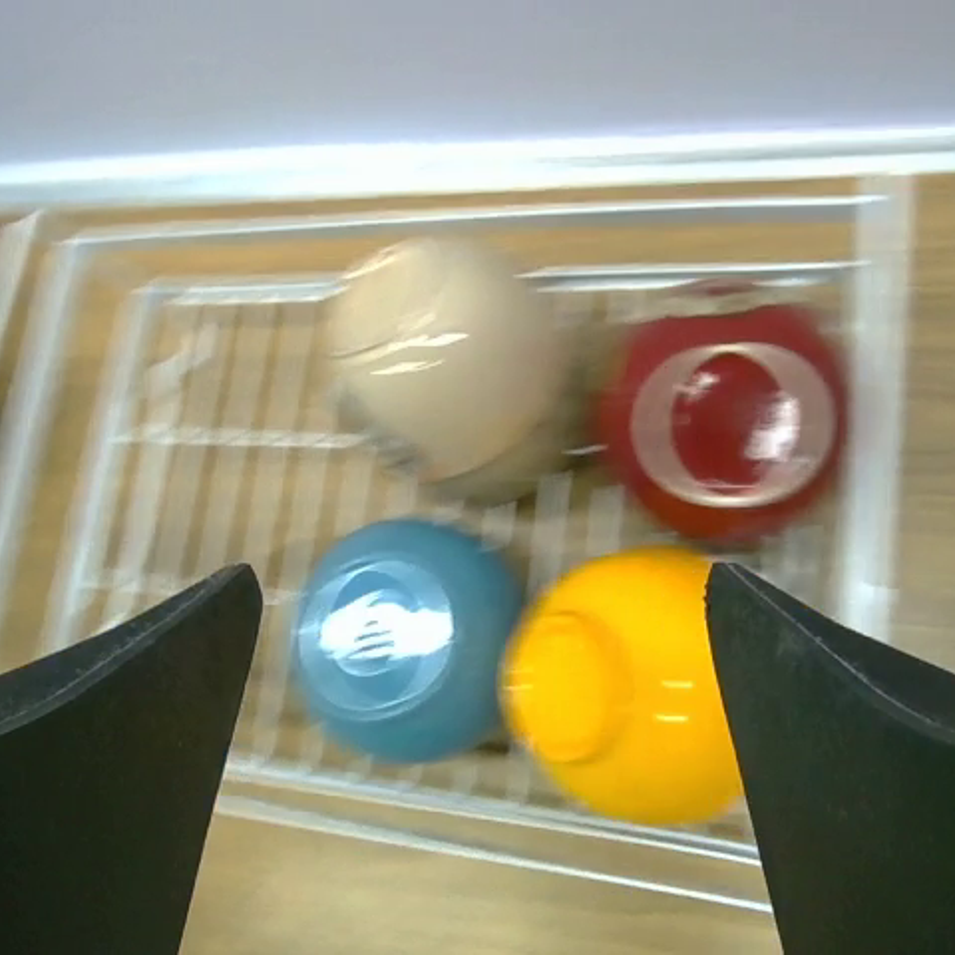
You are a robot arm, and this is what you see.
the bowl located at [410, 607] along-axis offset from the gripper tips (inches) = 3.7
the bowl located at [410, 607] left-right relation to gripper = left
